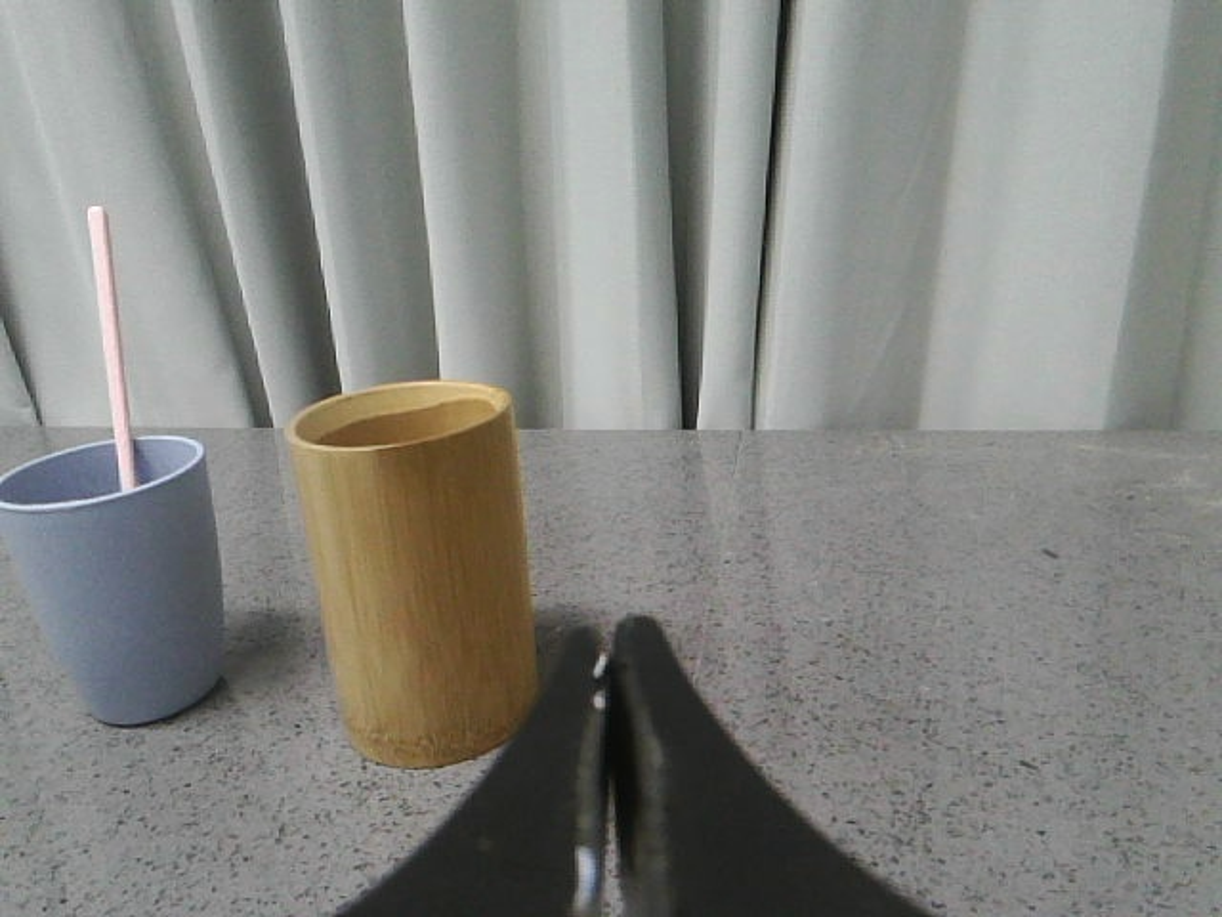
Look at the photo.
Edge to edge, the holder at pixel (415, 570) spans 7.6 cm.
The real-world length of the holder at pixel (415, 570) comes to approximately 14.9 cm.
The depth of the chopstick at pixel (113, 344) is 40.3 cm.
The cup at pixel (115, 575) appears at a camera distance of 35.6 cm.
